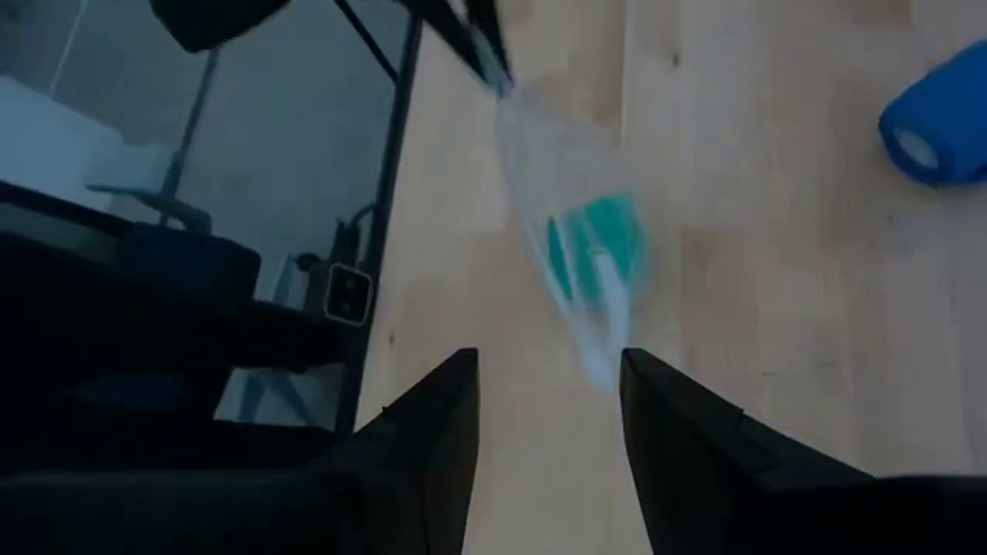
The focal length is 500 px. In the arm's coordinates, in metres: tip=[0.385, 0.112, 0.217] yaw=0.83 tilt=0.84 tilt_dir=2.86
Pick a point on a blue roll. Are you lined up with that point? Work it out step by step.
Blue roll: at (933, 122)
Going straight down, the gripper lands at: (683, 433)
Error right in the picture ≈ 0.139 m
Error up in the picture ≈ 0.135 m
Picture right, in the arm's axes = (cos(yaw), sin(yaw)) = (cos(0.83), sin(0.83)) = (0.675, 0.738)
Picture up, in the arm's axes = (-sin(yaw), cos(yaw)) = (-0.738, 0.675)
Move = error right × picture right + error up × picture up = 0.139 × (0.675, 0.738) + 0.135 × (-0.738, 0.675) = (-0.006, 0.194) m
New position = tip + move = (0.385, 0.112) + (-0.006, 0.194) = (0.379, 0.306) m
Length of the move = √((-0.006)² + 0.194²) = 0.194 m
Lined up (within 0.02 m)? 0.194 ≥ 0.02, so no
